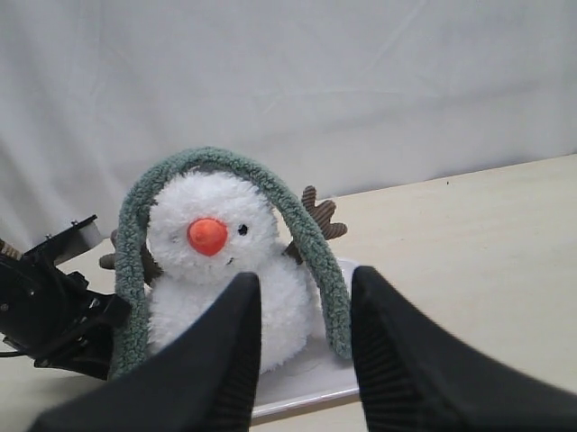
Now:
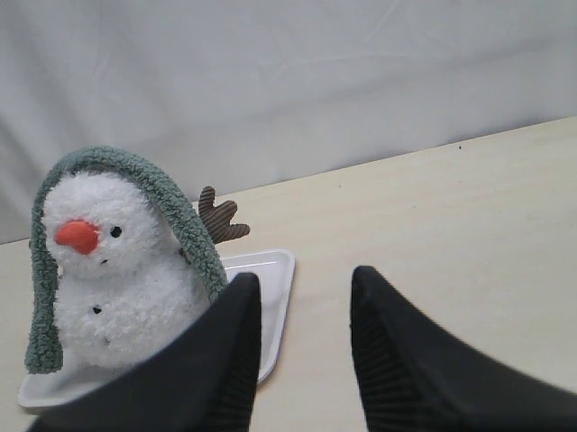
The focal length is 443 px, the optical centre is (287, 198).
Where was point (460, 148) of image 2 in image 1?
[447, 183]
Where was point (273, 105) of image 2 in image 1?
[267, 134]
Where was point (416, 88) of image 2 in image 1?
[406, 124]
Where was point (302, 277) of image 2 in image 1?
hidden
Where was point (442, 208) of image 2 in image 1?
[429, 241]
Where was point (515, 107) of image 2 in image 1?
[501, 146]
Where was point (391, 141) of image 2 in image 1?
[381, 174]
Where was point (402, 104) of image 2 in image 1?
[393, 138]
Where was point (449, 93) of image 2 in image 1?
[438, 129]
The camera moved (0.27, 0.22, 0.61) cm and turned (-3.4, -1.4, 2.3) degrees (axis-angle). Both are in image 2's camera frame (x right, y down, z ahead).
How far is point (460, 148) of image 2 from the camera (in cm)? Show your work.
Match in image 1: (447, 183)
Lens distortion: small
With the camera's turn undone = (447, 183) rotated by (3.4, 1.4, -2.3) degrees = (459, 150)
Parallax in y = 150 - 148 = 2 px, too small to triangulate
Depth by eye: about 65.8 cm
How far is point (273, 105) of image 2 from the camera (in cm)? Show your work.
Match in image 1: (267, 134)
Lens distortion: small
With the camera's turn undone = (267, 134) rotated by (3.4, 1.4, -2.3) degrees = (275, 108)
Parallax in y = 108 - 105 = 3 px, too small to triangulate
Depth by eye: about 66.6 cm
